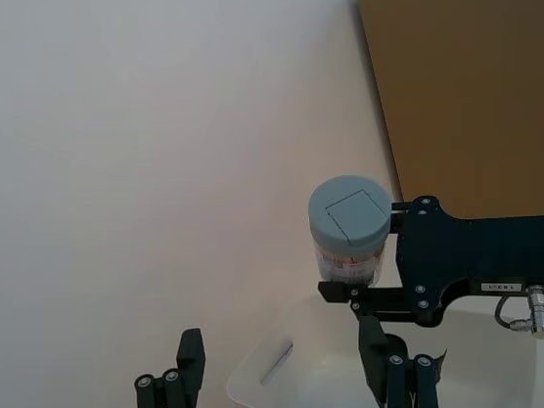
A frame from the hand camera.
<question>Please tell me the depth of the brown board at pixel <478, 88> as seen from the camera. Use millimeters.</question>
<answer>Its depth is about 701 millimeters.</answer>
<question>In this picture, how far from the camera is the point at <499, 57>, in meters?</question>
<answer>That's 0.662 meters.</answer>
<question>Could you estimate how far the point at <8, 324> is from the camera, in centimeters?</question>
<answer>I'd estimate 35.7 centimeters.</answer>
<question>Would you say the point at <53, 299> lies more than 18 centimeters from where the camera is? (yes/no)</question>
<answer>yes</answer>
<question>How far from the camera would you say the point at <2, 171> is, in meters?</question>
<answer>Somewhere near 0.355 meters.</answer>
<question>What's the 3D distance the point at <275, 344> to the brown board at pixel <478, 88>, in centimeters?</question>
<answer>About 57.3 centimeters apart.</answer>
